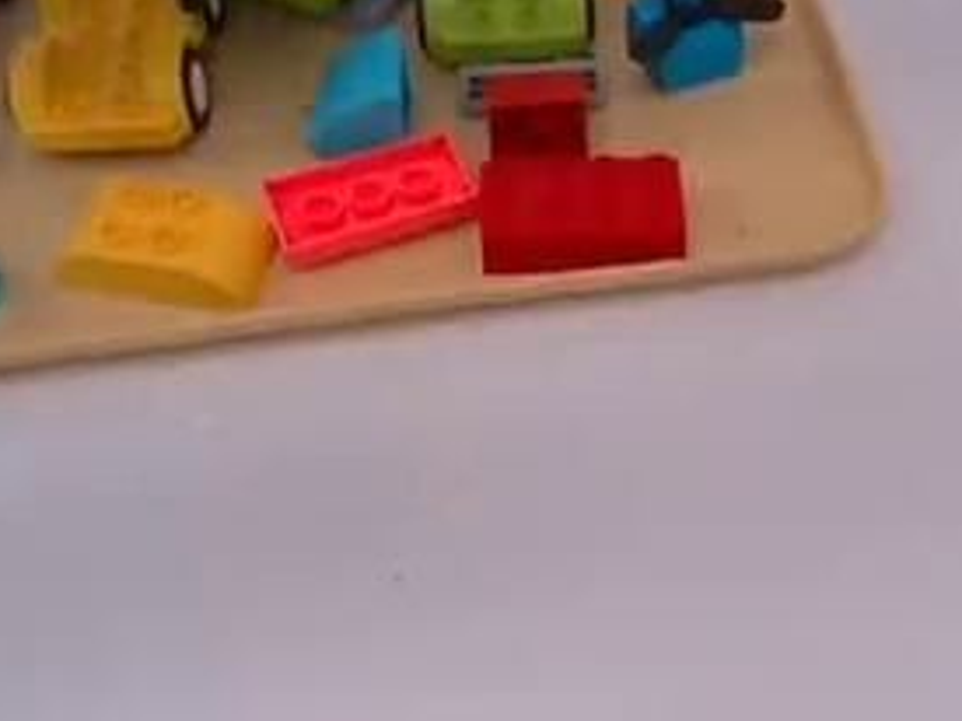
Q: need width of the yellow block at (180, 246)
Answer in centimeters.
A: About 3.7 cm.
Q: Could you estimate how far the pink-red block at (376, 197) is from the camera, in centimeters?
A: About 44.3 cm.
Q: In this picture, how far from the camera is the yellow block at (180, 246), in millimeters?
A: About 414 mm.
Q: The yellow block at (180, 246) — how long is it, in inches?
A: About 2.3 in.
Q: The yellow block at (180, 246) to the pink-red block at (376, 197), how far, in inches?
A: About 2.5 in.
